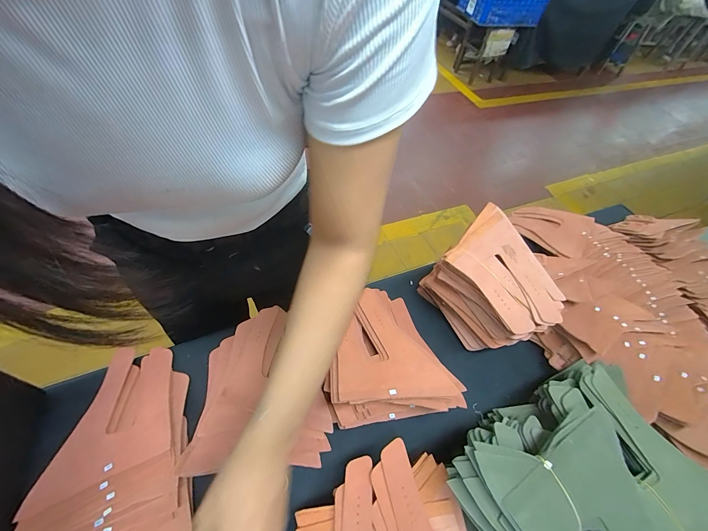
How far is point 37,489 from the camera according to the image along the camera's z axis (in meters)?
0.343

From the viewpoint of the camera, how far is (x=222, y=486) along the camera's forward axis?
0.808 ft

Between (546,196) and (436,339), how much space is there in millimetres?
1958

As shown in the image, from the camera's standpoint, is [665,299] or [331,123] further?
[665,299]

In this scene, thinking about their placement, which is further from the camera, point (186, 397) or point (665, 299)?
point (665, 299)

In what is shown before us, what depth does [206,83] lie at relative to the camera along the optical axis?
171 millimetres

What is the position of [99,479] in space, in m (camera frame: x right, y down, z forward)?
(-0.284, 0.240, 0.342)

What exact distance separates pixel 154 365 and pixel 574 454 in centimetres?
52.1

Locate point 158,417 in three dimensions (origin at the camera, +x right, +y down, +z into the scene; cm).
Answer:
(-24.5, 19.1, 38.4)

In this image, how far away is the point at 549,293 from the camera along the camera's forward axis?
0.429m

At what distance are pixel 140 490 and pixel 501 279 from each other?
1.666ft

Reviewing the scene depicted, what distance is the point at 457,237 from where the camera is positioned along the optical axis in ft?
5.761

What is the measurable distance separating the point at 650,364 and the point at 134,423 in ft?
2.316

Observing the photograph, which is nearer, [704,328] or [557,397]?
[557,397]

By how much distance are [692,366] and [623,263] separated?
21.9 cm

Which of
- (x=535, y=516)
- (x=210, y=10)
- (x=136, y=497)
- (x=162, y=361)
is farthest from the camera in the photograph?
(x=162, y=361)

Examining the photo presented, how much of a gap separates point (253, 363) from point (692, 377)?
0.615 meters

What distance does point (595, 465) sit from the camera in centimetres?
29.7

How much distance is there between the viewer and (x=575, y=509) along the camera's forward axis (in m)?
0.273

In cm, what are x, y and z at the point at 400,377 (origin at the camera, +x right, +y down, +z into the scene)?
(6.0, 14.5, 39.6)

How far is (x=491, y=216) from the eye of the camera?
1.629ft

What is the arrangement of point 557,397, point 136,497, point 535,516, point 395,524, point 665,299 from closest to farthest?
point 535,516
point 395,524
point 136,497
point 557,397
point 665,299

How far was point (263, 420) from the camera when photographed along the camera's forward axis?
0.868 ft
